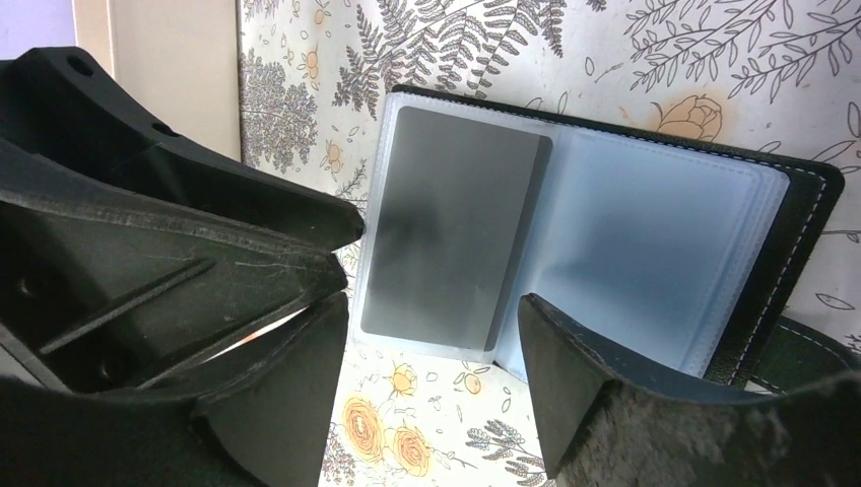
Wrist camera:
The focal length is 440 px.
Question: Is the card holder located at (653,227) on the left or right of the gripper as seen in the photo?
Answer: right

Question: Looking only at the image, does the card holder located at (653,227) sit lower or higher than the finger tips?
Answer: higher

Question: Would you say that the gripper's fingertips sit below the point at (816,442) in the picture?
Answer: no

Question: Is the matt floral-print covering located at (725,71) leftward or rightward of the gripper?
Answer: right

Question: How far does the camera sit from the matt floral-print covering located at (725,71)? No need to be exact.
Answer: 125 millimetres

